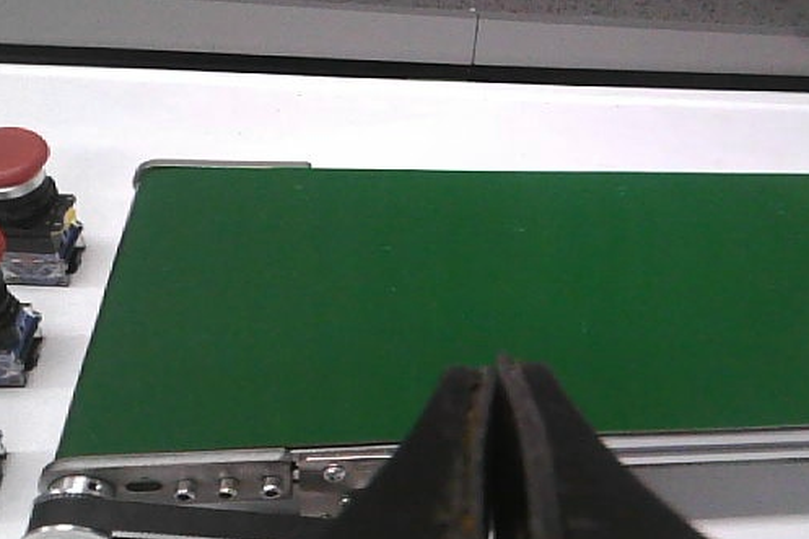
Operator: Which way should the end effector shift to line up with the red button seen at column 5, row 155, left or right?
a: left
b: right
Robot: a
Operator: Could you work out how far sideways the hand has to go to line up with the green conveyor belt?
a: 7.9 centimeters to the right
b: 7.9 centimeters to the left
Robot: b
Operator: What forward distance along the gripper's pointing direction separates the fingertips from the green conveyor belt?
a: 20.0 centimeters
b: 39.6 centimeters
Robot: a
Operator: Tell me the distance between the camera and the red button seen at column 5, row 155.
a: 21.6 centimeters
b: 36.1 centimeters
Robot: b
